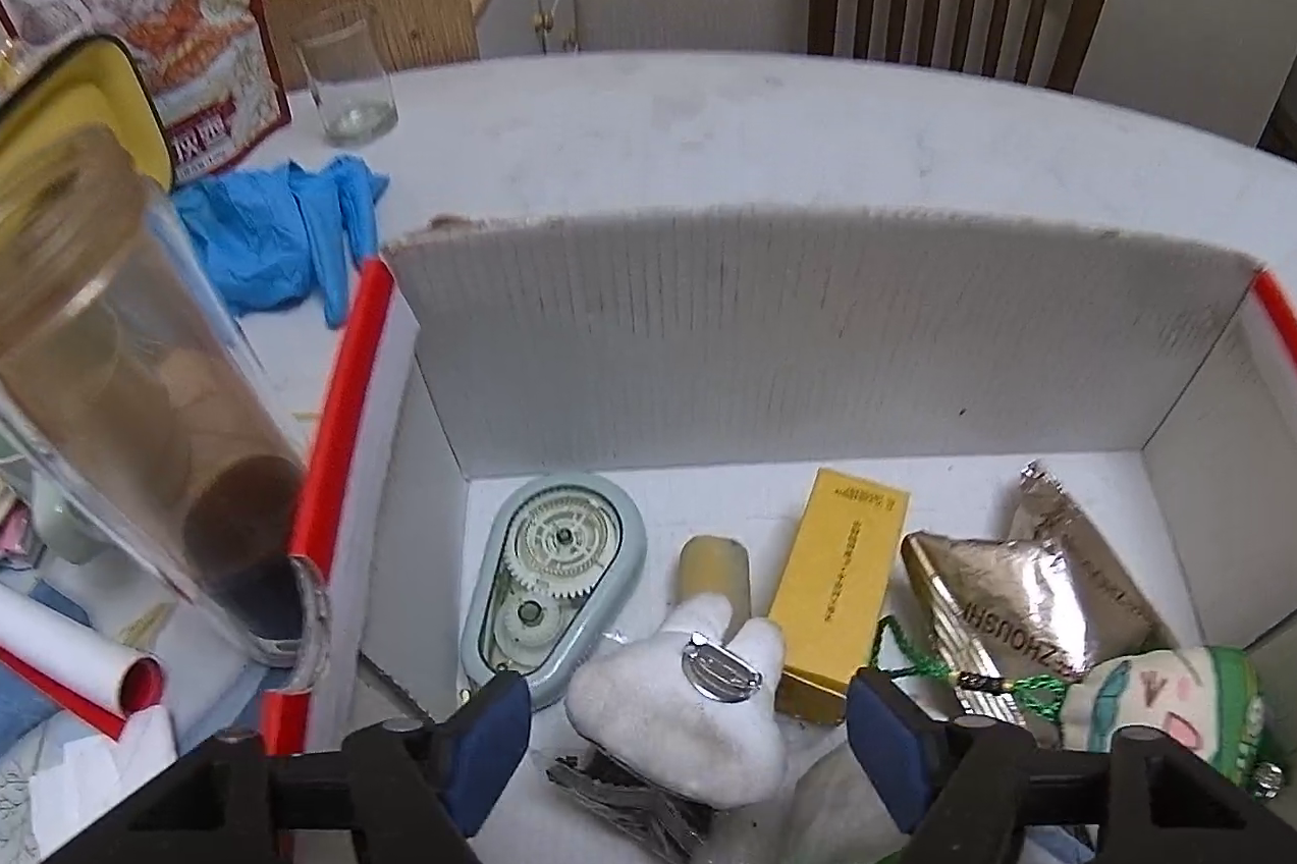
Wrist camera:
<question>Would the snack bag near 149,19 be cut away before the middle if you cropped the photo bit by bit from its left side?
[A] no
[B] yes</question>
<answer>[B] yes</answer>
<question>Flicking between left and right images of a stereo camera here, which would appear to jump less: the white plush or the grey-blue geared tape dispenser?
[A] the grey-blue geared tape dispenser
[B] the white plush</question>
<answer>[A] the grey-blue geared tape dispenser</answer>
